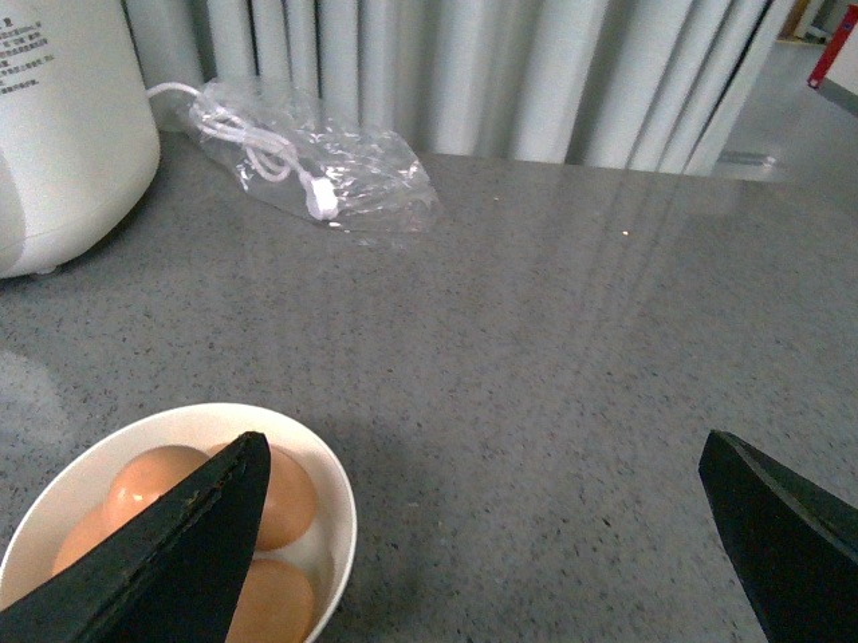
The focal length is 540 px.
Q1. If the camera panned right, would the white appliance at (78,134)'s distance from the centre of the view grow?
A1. yes

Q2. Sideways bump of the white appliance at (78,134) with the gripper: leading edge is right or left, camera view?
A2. left

